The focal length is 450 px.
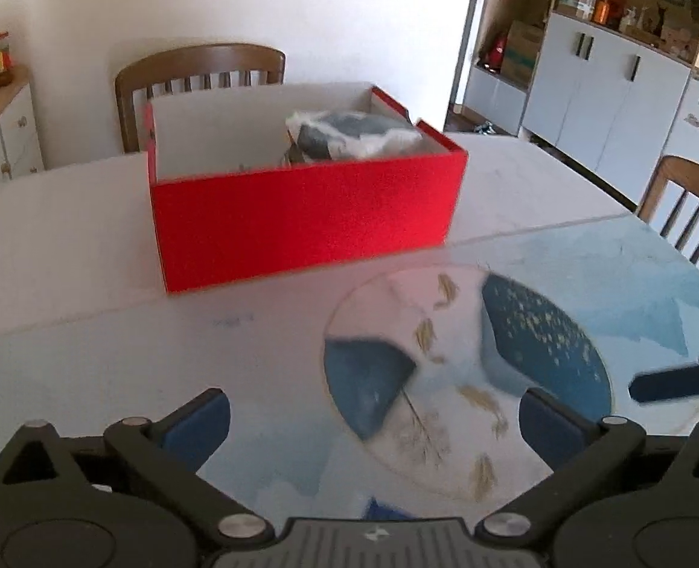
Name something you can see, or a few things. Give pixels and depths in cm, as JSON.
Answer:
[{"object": "wooden chair", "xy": [198, 68], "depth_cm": 99.4}, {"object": "red open box", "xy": [307, 211], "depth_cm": 36.2}]

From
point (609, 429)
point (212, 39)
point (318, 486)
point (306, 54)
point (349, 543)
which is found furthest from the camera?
point (306, 54)

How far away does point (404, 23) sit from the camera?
118.5 centimetres

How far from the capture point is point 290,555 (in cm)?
5.2

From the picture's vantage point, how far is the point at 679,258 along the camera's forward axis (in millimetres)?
518

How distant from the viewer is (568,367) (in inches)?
13.59

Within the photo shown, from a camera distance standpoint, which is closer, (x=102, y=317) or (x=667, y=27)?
(x=102, y=317)

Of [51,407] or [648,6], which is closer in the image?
[51,407]

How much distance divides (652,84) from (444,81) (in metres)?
1.227

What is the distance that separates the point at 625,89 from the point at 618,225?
1867mm

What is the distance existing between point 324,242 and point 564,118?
2438 mm

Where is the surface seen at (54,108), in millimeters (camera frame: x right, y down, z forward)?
(-782, -455, 938)

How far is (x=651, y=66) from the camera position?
1.648 meters

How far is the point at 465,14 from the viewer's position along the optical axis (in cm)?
122.0

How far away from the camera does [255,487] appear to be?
248mm

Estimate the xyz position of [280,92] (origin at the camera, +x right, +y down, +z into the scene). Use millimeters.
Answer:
(-81, -220, 487)

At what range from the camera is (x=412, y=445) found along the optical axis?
282mm

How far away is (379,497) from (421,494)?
0.086 ft
